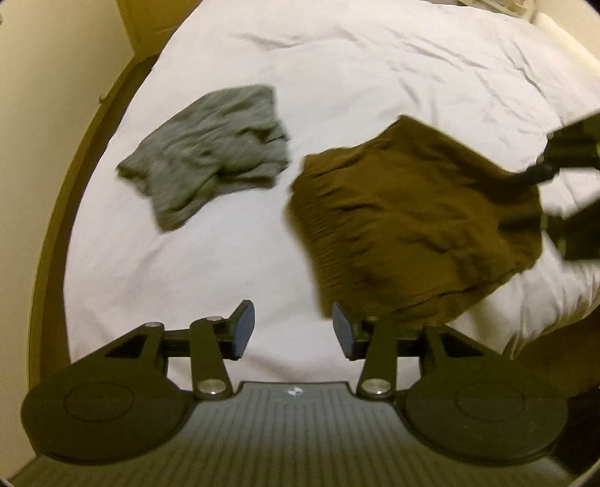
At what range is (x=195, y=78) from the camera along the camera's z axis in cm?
40.6

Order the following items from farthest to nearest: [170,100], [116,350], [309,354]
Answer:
[170,100], [309,354], [116,350]

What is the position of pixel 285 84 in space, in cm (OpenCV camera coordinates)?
(-2.0, -25.6, 40.2)

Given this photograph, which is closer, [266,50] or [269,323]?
[269,323]

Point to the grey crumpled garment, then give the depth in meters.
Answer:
[210, 150], 0.288 meters

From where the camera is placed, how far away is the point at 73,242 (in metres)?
0.281

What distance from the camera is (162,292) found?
249mm

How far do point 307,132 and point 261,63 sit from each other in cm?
21.0

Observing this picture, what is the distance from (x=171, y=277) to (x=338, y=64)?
46.1 cm

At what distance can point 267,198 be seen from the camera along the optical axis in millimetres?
297

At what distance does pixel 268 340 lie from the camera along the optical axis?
235 millimetres

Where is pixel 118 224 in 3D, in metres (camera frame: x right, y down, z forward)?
(-0.215, -0.020, 0.285)

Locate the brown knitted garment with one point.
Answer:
(405, 217)

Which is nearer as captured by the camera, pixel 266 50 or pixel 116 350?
pixel 116 350

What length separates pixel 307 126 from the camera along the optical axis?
1.172 feet

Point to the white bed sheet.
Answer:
[375,56]

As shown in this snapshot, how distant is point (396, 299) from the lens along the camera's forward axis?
22.7 cm

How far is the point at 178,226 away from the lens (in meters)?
0.278

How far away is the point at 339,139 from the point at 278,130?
0.267 ft

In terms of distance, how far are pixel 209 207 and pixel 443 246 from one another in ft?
0.804
